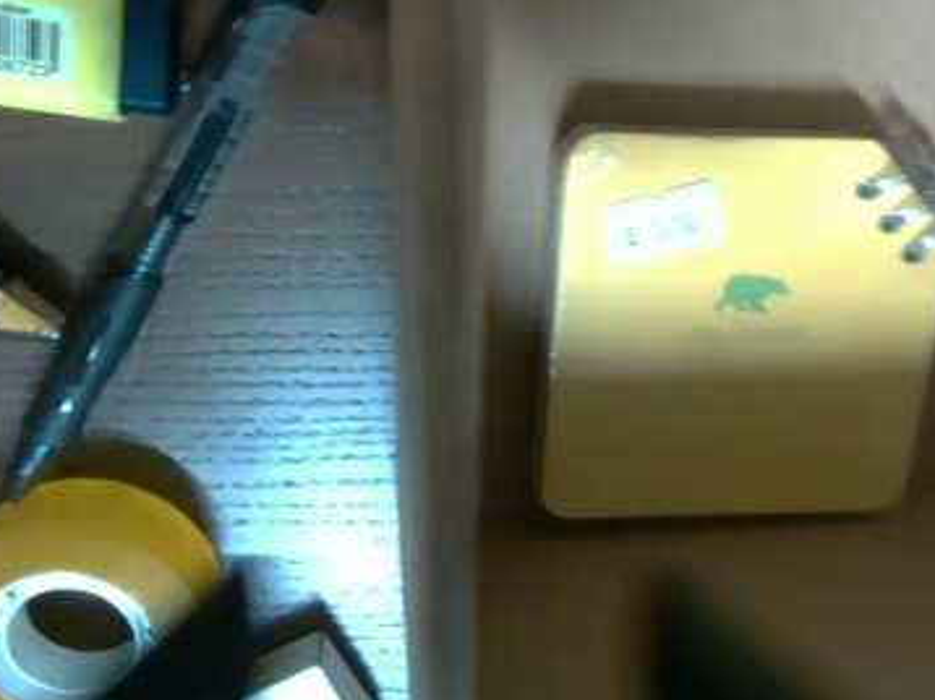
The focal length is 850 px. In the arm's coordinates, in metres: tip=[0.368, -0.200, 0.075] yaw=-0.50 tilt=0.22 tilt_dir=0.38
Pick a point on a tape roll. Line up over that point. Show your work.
Tape roll: pixel (84, 565)
Where the gripper would land: (441, 601)
Error right in the image ≈ -0.059 m
Error up in the image ≈ -0.036 m (measured in the arm's xy plane; from this camera angle, the point appears above the landing spot)
Image right, in the arm's axes = (cos(yaw), sin(yaw)) = (cos(-0.50), sin(-0.50)) = (0.878, -0.479)
Image up, in the arm's axes = (-sin(yaw), cos(yaw)) = (0.479, 0.878)
Move = error right · image right + error up · image up = -0.059 · (0.878, -0.479) + (-0.036) · (0.479, 0.878) = (-0.069, -0.003) m
New position = tip + move = (0.368, -0.200) + (-0.069, -0.003) = (0.299, -0.203) m
Length of the move = √((-0.069)² + (-0.003)²) = 0.069 m
Lined up to begin with (within 0.02 m)? 0.069 ≥ 0.02, so no
